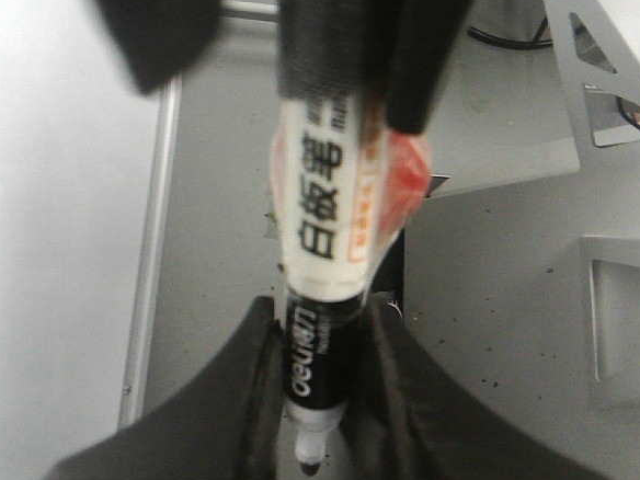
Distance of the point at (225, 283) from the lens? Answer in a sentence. The z-distance from the camera to the point at (225, 283) is 108.5 cm.
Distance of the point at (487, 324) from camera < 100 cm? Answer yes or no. Yes
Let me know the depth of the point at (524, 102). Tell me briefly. The point at (524, 102) sits 122.7 cm from the camera.
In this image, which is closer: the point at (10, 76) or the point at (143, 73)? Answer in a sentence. Comparing how far the point at (10, 76) and the point at (143, 73) are from the camera, the nearer is the point at (143, 73).
